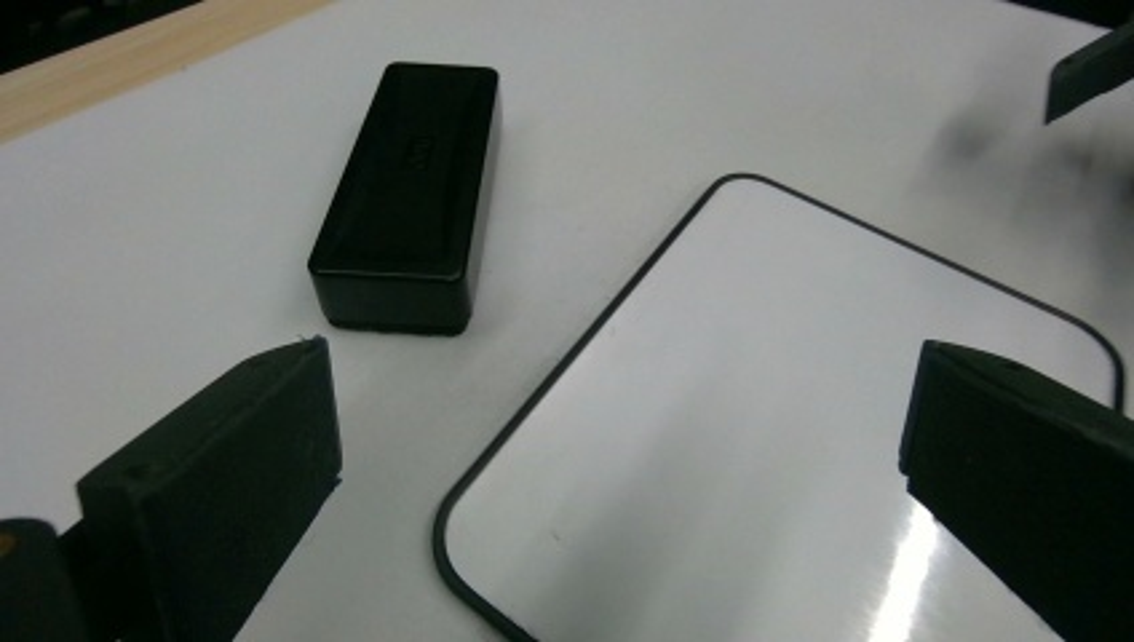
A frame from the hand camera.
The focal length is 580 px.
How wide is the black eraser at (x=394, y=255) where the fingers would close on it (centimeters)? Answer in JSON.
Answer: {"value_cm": 5.0}
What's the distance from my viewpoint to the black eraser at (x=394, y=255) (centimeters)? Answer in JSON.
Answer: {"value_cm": 18.3}
